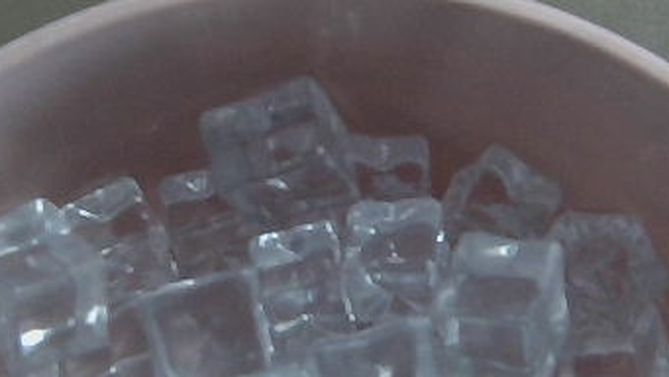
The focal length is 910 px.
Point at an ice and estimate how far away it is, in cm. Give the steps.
Pixel: (495, 197)
Edges: (446, 190), (560, 193)
Apparent span = √((560 - 446)² + (193 - 190)²) = 114 px
Real span ≈ 2.3 cm
Depth = focal length · real span / apparent span = 910 · 2.3 / 114 = 18.4 cm
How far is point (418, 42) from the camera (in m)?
0.154
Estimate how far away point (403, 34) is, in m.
0.152
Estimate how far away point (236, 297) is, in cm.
17.7
